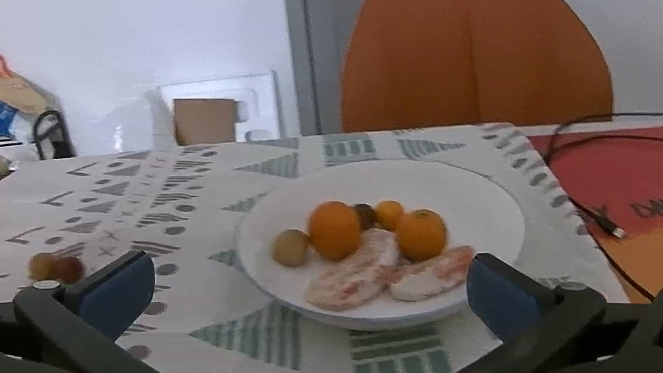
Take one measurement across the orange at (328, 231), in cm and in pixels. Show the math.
Actual size ≈ 3.9 cm
Edge pixels: (307, 231), (360, 231)
Apparent size = 360 − 307 = 53 px
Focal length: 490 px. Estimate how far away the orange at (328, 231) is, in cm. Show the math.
Depth = focal length × actual size ÷ apparent size = 490 × 3.9 ÷ 53 = 36.1 cm
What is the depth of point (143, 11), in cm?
179.4
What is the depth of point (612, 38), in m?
1.115
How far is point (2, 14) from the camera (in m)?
1.813
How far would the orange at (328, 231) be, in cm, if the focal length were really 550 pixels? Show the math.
Depth = focal length × actual size ÷ apparent size = 550 × 3.9 ÷ 53 = 40.5 cm
